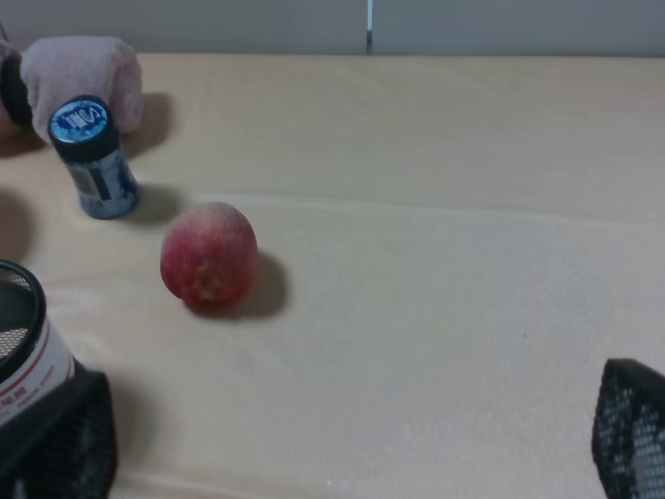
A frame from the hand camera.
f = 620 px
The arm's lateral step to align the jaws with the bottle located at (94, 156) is 179 mm to the left.
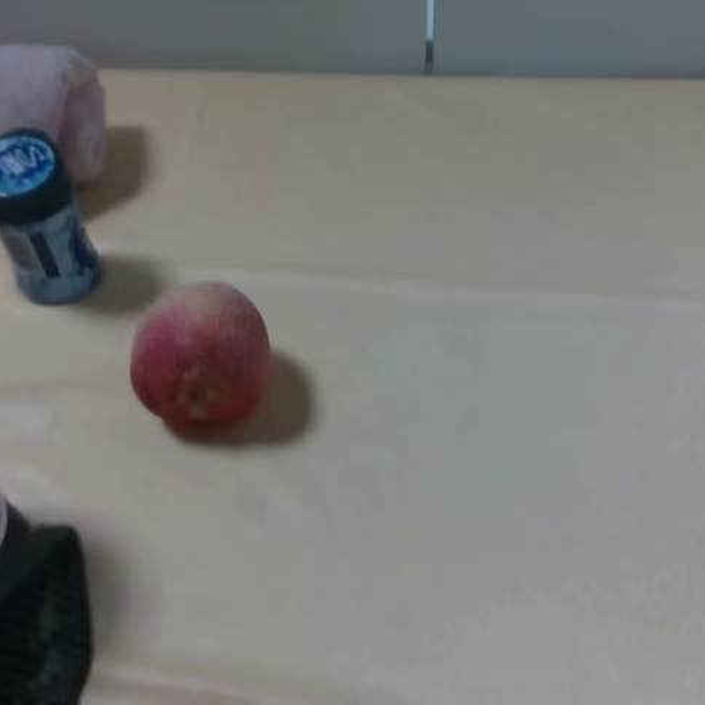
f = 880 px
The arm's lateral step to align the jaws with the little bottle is 190 mm to the left.
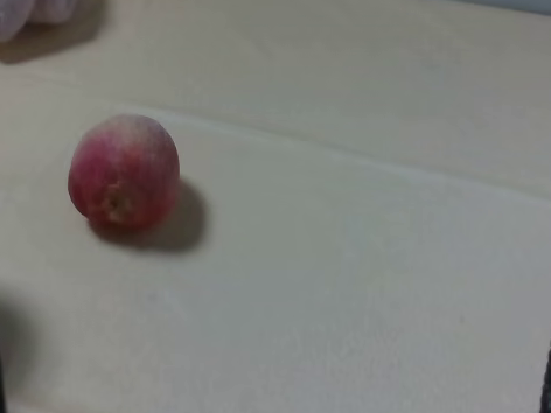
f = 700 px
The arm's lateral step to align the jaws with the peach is 76 mm to the left.
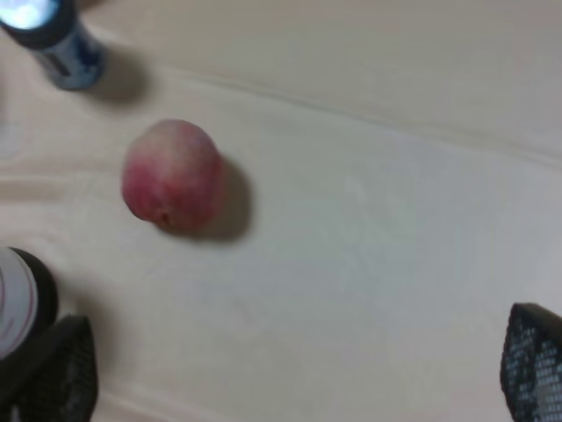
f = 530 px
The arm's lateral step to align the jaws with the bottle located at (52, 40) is 149 mm to the left.
